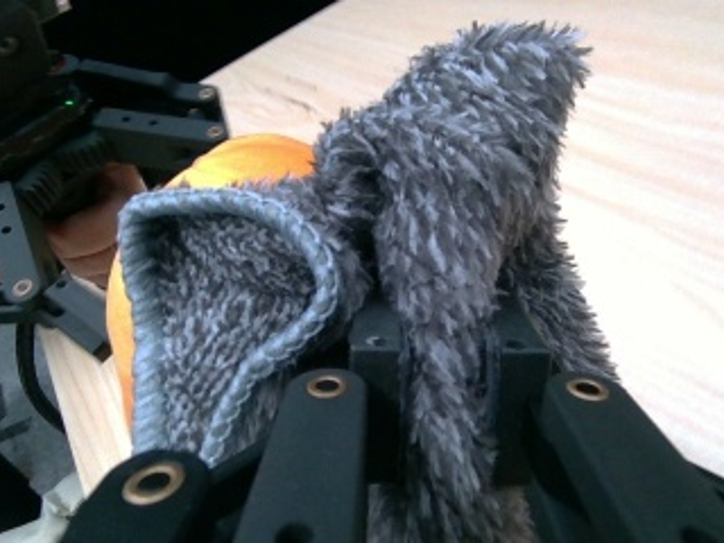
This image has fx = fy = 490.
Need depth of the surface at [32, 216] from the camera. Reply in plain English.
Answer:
17.5 cm from the camera.
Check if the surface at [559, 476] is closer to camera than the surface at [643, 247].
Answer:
yes
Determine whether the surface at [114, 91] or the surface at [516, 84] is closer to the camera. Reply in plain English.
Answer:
The surface at [516, 84] is closer.
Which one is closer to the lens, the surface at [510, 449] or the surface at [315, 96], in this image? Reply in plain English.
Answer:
the surface at [510, 449]
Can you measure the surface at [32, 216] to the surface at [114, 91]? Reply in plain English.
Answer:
The distance is about 7.4 cm.
